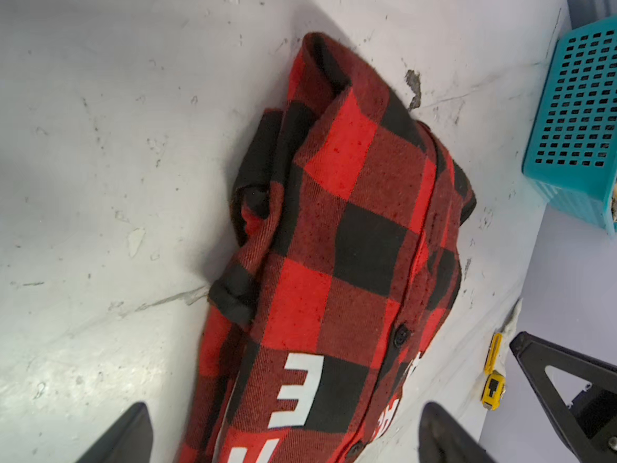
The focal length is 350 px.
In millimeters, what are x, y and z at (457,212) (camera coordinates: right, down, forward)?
(101, -12, 247)

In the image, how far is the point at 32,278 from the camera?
0.12 meters

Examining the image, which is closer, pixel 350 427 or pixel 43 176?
pixel 43 176

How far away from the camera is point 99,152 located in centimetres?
12.6

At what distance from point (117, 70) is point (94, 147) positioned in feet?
0.09

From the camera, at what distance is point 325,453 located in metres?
0.20

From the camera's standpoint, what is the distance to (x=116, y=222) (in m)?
0.14

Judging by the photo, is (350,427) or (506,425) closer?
(350,427)

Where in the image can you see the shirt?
(339,249)

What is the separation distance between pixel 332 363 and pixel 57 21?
18.0 cm

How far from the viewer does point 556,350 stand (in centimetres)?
25.4

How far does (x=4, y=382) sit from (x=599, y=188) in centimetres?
57.6

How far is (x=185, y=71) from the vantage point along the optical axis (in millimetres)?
143

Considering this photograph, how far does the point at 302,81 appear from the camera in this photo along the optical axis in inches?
6.65

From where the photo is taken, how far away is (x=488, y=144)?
412mm

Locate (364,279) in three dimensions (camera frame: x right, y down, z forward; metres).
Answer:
(0.030, 0.024, 0.194)

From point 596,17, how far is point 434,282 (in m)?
0.61

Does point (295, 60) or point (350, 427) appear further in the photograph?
point (350, 427)
